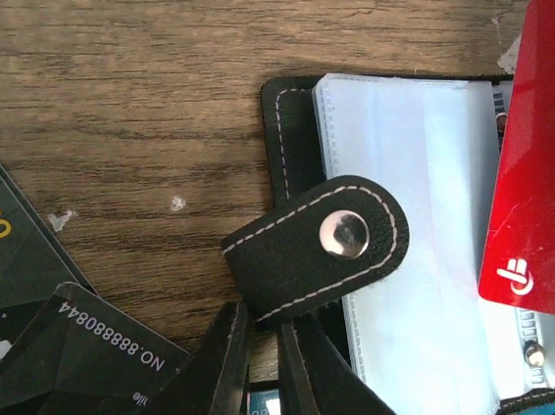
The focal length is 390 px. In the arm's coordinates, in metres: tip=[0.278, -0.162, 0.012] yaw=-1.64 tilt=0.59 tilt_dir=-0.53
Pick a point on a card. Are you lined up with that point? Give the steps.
Card: at (84, 358)
Spot straight below the gripper: (259, 318)
Error right in the image ≈ -0.042 m
Error up in the image ≈ -0.005 m
Image right, in the arm's axes = (cos(yaw), sin(yaw)) = (cos(-1.64), sin(-1.64)) = (-0.069, -0.998)
Image up, in the arm's axes = (-sin(yaw), cos(yaw)) = (0.998, -0.069)
Move = error right * image right + error up * image up = -0.042 * (-0.069, -0.998) + (-0.005) * (0.998, -0.069) = (-0.002, 0.042) m
Target = tip + move = (0.278, -0.162) + (-0.002, 0.042) = (0.276, -0.120) m
Distance to move = sqrt((-0.002)^2 + 0.042^2) = 0.042 m
Lined up (within 0.02 m)? 0.042 >= 0.02, so no
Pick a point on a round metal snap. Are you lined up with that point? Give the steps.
Round metal snap: at (343, 231)
Spot straight below the gripper: (259, 318)
Error right in the image ≈ 0.007 m
Error up in the image ≈ 0.024 m
Image right, in the arm's axes = (cos(yaw), sin(yaw)) = (cos(-1.64), sin(-1.64)) = (-0.069, -0.998)
Image up, in the arm's axes = (-sin(yaw), cos(yaw)) = (0.998, -0.069)
Move = error right * image right + error up * image up = 0.007 * (-0.069, -0.998) + 0.024 * (0.998, -0.069) = (0.023, -0.009) m
Target = tip + move = (0.278, -0.162) + (0.023, -0.009) = (0.301, -0.171) m
Distance to move = sqrt(0.023^2 + (-0.009)^2) = 0.025 m
Lined up (within 0.02 m)? 0.025 >= 0.02, so no
